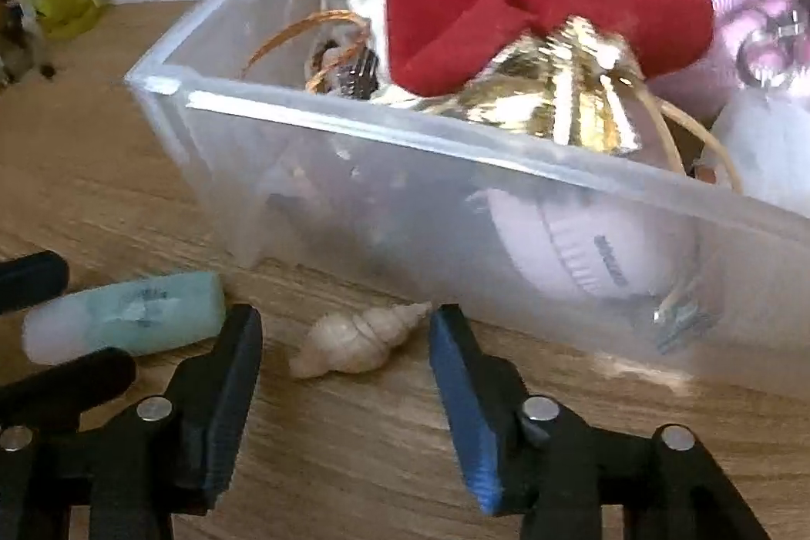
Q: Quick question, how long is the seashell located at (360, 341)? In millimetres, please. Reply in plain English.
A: End to end, the seashell located at (360, 341) spans about 33 mm.
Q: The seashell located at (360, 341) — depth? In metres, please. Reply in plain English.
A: From the lens, the seashell located at (360, 341) is about 0.120 m away.
